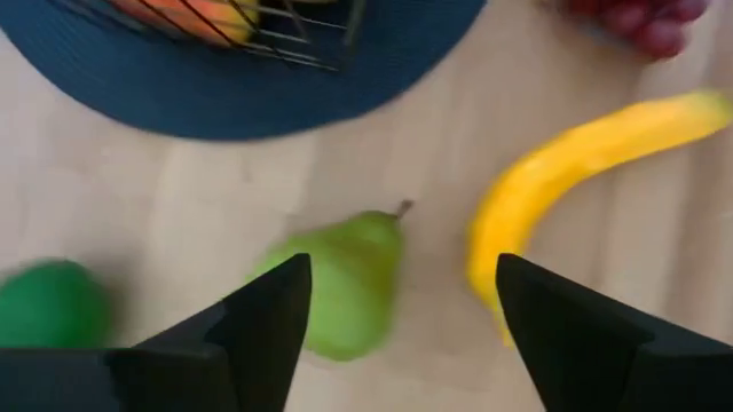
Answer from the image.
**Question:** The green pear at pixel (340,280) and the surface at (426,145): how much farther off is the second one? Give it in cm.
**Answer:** 6.3 centimetres

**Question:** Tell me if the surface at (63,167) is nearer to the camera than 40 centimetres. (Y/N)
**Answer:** Y

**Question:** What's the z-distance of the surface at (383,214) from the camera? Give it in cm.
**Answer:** 23.1 centimetres

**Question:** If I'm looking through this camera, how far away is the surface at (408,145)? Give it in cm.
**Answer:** 23.8 centimetres

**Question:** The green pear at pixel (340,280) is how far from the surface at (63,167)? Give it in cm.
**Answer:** 20.9 centimetres

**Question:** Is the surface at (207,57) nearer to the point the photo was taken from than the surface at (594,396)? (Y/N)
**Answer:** N

